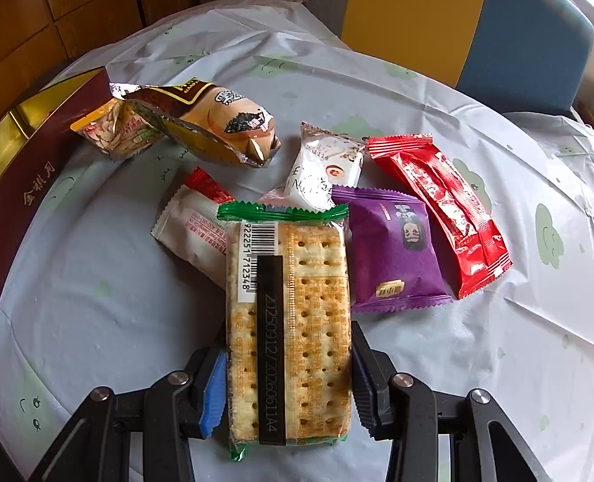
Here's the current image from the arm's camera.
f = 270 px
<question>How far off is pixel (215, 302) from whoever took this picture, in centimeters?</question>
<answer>12.3cm, roughly.</answer>
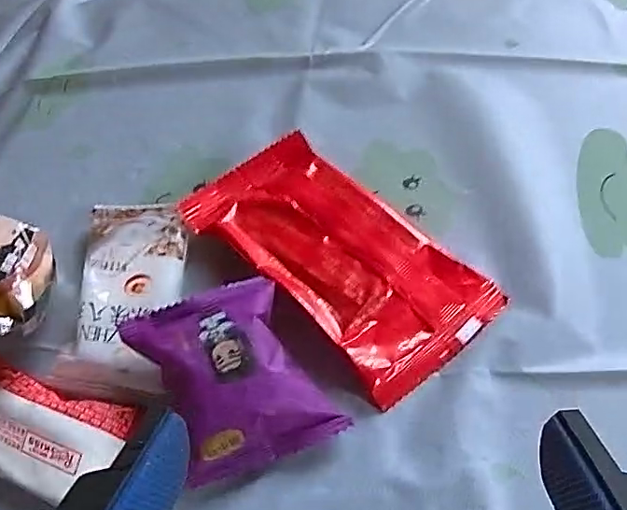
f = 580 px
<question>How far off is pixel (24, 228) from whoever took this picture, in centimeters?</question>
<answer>21.8cm, roughly.</answer>
